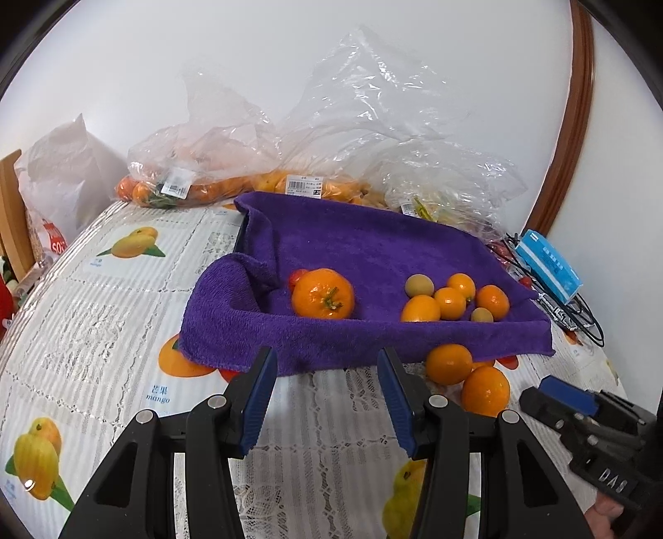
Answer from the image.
Which object has the greater depth, the purple towel at [364, 249] or the large orange at [323, 293]? -> The purple towel.
Can you see whether the spot at pixel [536, 228] or the spot at pixel [221, 103] is farther from the camera? -> The spot at pixel [536, 228].
What's the distance to the spot at pixel [258, 135] from the camera position (inches)? -> About 9.3 inches.
What's the spatial distance between the large orange at [323, 293] and the purple towel at [364, 249] (inches)? -> About 5.9 inches.
Find the depth of the spot at pixel [176, 438]. Measure in inches. -> About 2.4 inches.
The spot at pixel [376, 300] vs the spot at pixel [472, 327]: is the first one farther from the camera? Write 1 for yes and 0 for no. -> 1
